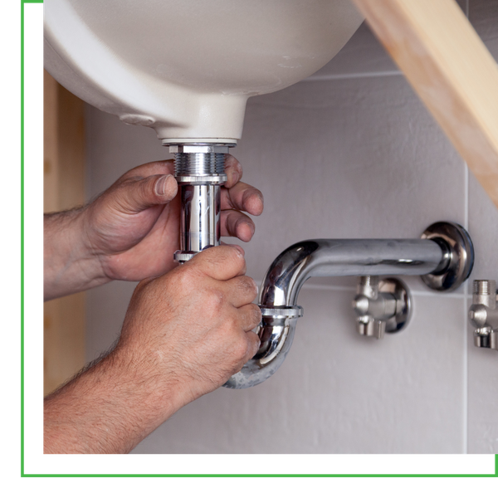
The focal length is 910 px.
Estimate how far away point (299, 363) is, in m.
1.003
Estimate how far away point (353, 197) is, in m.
0.952
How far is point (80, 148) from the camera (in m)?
1.150
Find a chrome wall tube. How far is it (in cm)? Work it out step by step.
Position in the image: (347, 261)
Opposite edges: (225, 386), (461, 229)
Size in pixels = sqrt((461 - 225)**2 + (386 - 229)**2) = 283 px
Real size ~ 25.0 cm
Depth = focal length * real size / size in pixels = 910 * 25.0 / 283 = 80.4 cm
